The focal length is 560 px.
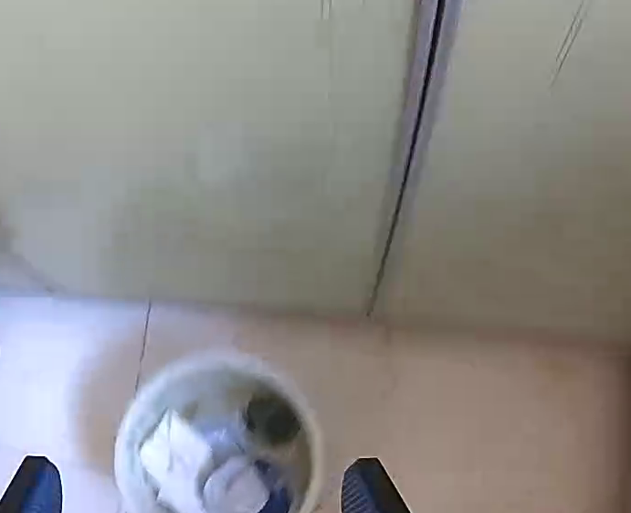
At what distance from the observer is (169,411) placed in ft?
1.589

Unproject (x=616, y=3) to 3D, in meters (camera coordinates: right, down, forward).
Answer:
(0.120, -0.099, 0.179)

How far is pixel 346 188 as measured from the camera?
35.3cm

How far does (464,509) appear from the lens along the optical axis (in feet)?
1.897

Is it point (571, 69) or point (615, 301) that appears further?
point (615, 301)

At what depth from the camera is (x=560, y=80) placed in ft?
0.748

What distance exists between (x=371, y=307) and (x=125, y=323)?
11.94 inches

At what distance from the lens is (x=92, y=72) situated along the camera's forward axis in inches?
9.73

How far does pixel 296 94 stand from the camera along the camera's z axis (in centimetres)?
26.6

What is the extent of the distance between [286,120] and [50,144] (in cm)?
14.5

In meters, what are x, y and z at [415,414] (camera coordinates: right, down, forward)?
(0.118, 0.174, 0.614)

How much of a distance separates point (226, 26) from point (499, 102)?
0.421 feet

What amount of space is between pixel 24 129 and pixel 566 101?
0.291m

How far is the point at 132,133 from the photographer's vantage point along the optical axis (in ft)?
0.986

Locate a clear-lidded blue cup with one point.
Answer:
(239, 489)

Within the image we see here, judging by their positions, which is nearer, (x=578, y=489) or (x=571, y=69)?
(x=571, y=69)

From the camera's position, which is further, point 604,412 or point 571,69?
point 604,412

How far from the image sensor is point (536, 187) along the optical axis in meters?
0.321
